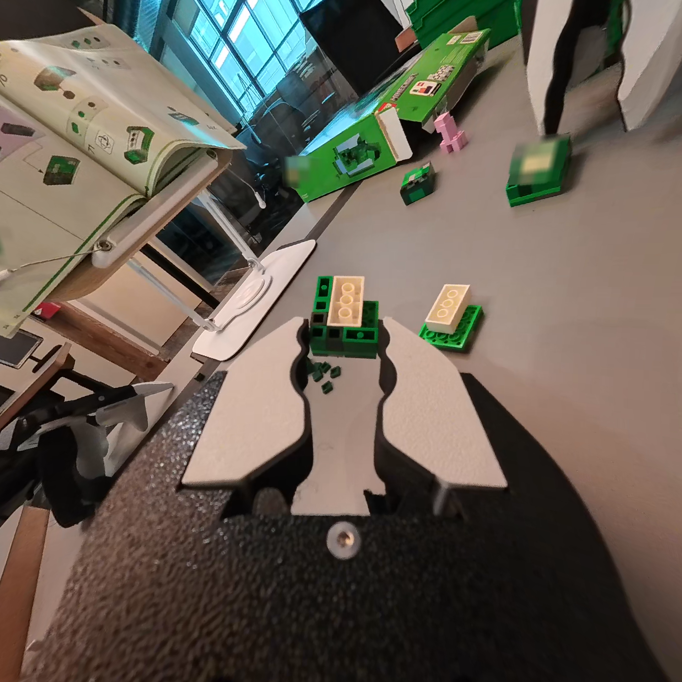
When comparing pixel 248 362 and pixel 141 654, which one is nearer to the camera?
pixel 141 654

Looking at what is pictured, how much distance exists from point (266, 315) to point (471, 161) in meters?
0.295

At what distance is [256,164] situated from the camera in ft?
11.084

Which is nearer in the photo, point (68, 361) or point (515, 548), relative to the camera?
point (515, 548)

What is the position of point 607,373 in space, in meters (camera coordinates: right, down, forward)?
(0.113, 0.014, 0.122)

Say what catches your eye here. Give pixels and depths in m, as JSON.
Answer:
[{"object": "open instruction booklet", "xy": [85, 129], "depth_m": 0.286}, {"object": "green plate", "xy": [465, 330], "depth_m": 0.171}, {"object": "green brick block", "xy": [361, 347], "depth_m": 0.132}, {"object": "small dark green cube", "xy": [417, 184], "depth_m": 0.311}, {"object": "white stand", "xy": [254, 295], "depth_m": 0.421}, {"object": "green set box", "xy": [387, 122], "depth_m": 0.380}]

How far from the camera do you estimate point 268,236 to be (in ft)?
10.620

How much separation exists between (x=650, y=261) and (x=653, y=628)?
147mm

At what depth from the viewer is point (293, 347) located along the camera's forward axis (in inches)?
4.13

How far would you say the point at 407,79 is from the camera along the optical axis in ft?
1.331

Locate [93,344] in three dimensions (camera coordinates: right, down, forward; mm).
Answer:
(-1655, 20, 1916)

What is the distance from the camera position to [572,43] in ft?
0.628

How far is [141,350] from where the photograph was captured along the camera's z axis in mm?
2092

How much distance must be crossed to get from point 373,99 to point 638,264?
1.526ft

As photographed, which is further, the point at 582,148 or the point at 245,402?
the point at 582,148

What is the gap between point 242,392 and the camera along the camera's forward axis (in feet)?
0.279

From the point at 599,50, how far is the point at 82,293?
0.483 meters

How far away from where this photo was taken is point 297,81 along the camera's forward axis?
3586 millimetres
